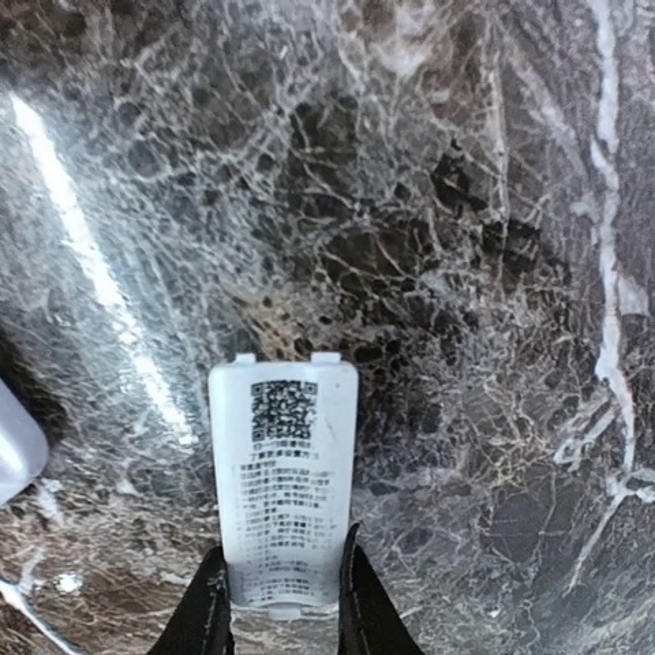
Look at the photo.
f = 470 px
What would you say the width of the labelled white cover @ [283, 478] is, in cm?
About 2.4 cm, judging by the image.
